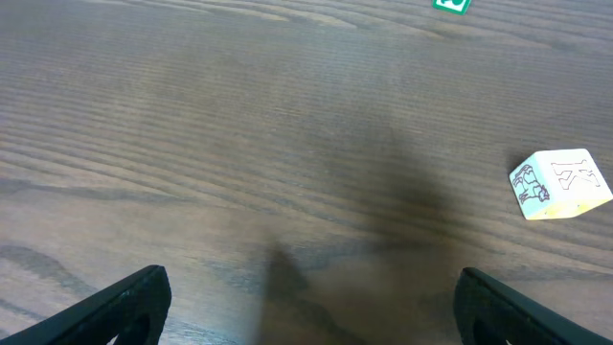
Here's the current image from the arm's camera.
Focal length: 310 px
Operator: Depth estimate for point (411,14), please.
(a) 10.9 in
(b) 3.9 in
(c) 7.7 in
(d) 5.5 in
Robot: a
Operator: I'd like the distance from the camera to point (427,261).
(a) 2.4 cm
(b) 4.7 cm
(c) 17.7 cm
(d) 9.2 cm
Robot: c
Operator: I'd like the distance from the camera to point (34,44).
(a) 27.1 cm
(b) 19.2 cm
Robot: a
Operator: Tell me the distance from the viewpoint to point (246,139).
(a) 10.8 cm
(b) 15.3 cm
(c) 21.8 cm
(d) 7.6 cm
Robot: c
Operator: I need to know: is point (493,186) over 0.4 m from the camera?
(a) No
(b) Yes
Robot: a
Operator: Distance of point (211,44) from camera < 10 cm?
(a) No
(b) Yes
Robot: a
